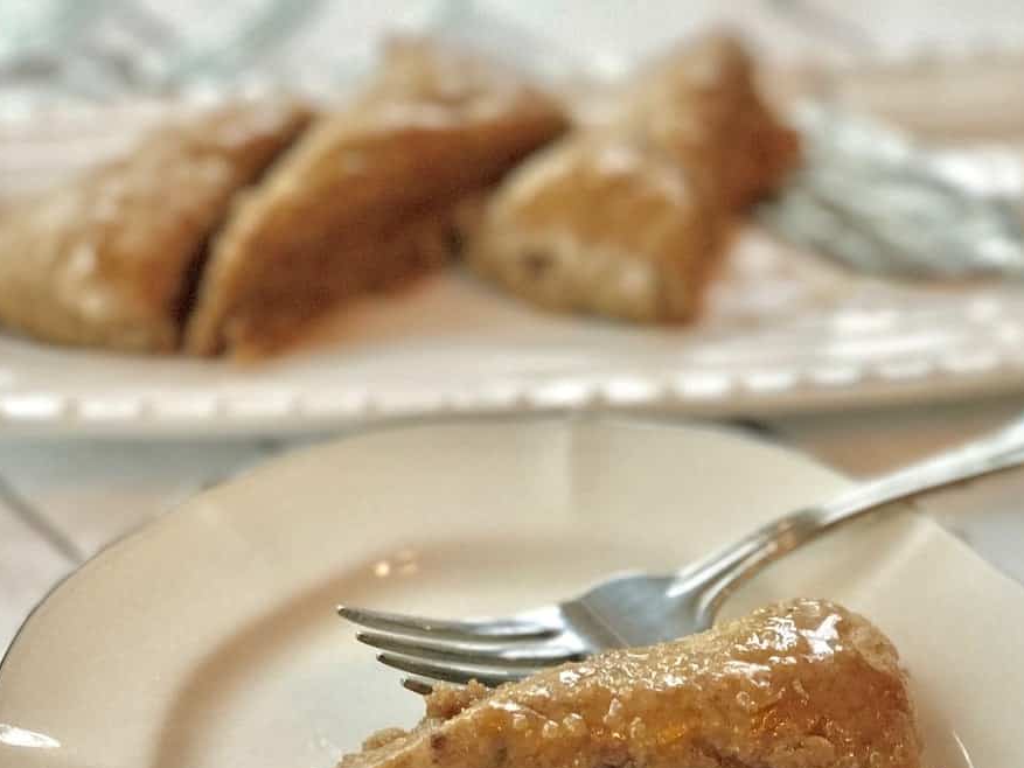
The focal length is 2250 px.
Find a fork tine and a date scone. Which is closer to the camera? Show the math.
Fork tine: at (448, 626), depth ≈ 42.0 cm
Date scone: at (655, 760), depth ≈ 37.8 cm
Depths: 37.8 < 42.0
Answer: date scone
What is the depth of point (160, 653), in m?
0.414
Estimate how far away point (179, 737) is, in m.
0.404
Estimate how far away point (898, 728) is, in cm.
38.3
